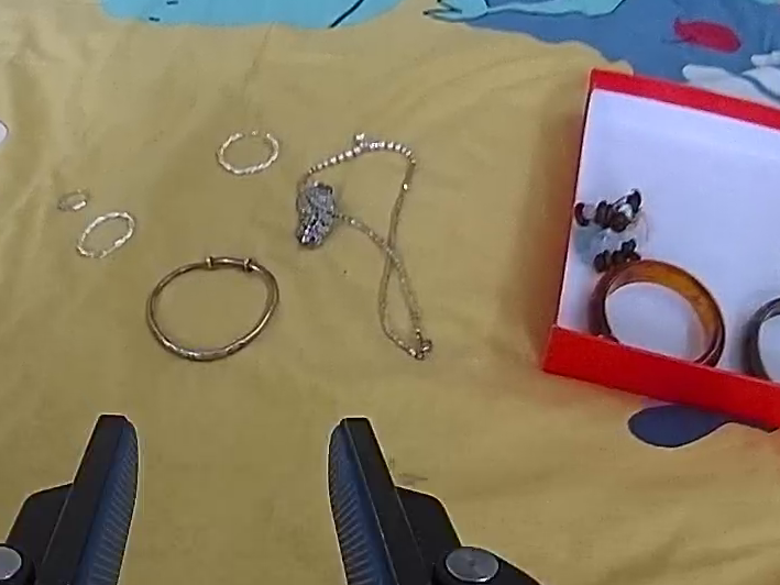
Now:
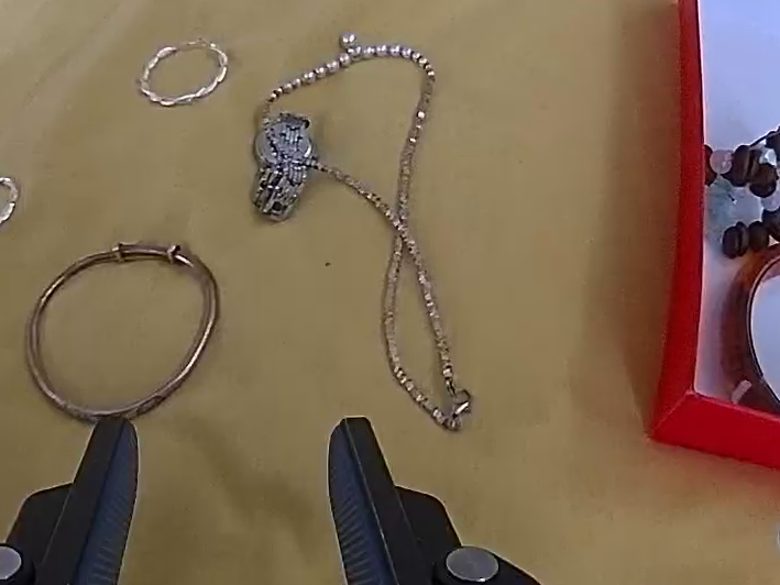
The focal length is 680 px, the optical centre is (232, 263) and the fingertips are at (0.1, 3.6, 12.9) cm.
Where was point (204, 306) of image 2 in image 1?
[268, 293]
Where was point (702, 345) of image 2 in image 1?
[574, 320]
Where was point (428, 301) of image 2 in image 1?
[407, 293]
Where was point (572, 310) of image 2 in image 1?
[493, 300]
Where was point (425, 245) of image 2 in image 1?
[405, 262]
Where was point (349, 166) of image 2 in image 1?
[358, 216]
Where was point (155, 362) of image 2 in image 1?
[238, 324]
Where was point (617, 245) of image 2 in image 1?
[523, 264]
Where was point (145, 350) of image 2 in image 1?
[231, 317]
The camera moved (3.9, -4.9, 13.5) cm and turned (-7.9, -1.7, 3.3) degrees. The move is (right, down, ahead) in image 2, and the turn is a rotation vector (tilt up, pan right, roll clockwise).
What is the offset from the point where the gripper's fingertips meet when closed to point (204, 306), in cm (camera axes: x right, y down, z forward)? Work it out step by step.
Match in image 1: (268, 293)
Lens distortion: small
With the camera's turn undone = (268, 293) rotated by (7.9, 1.7, -3.3) degrees = (287, 196)
Disparity in y = 196 - 306 = -110 px
Pixels from centre = 196 - 263 = -67 px
Depth = (focal length * move down - pixels from centre * move ahead) / disparity = (680 * (-4.9) - (-67) * 13.5) / (-110) = (-3332 - (-904.5)) / (-110) = -2427.5 / (-110) = 22.1 cm
Right of the camera = (x - centre x) * depth / focal length = (204 - 232) * 22.1 / 680 = -0.9 cm
Down from the camera = (y - centre y) * depth / focal length = (306 - 263) * 22.1 / 680 = 1.4 cm
From the fingertips = (right, down, depth) - fingertips = (-0.9, 1.4, 22.1) - (0.1, 3.6, 12.9) = (-1.0, -2.2, 9.2) cm
Is that point where the fingertips would close? no
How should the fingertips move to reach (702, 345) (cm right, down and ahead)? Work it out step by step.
Match in image 1: (574, 320)
Lens distortion: too large to triangulate
Depth: about 16.7 cm
Right of the camera: about 14.1 cm
Down from the camera: about 2.5 cm
From the fingertips = (right, down, depth) - fingertips = (14.1, 2.5, 16.7) - (0.1, 3.6, 12.9) = (14.0, -1.1, 3.8) cm
Is that point where the fingertips would close? no
